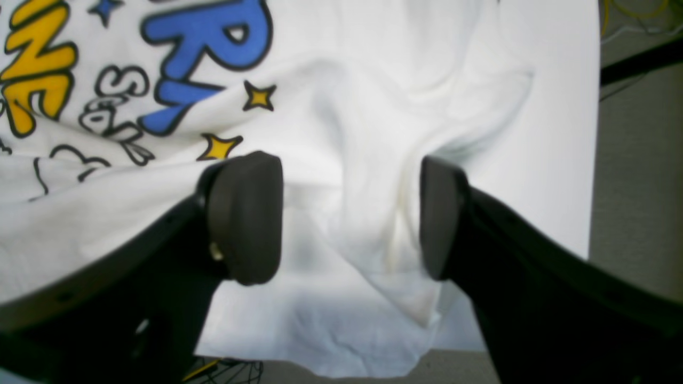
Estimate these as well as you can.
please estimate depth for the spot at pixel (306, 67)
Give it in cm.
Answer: 17.9 centimeters
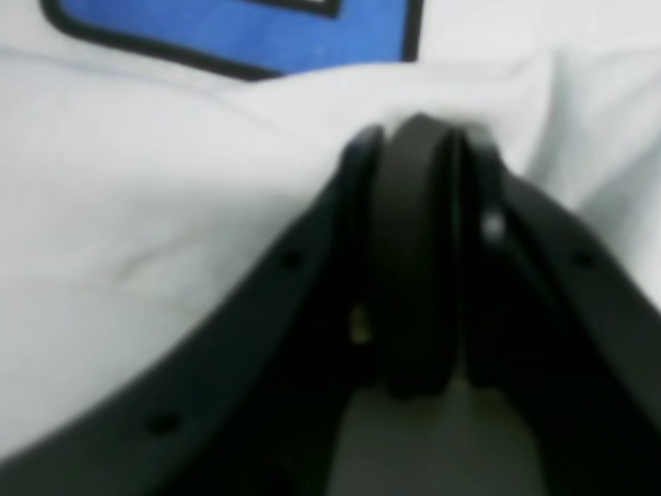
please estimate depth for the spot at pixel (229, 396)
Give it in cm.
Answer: 6.5 centimeters
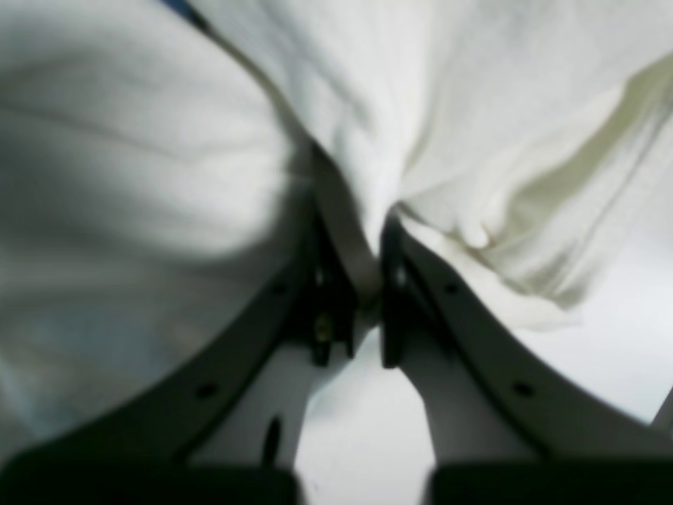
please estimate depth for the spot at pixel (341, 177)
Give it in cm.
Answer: 9.9 centimeters
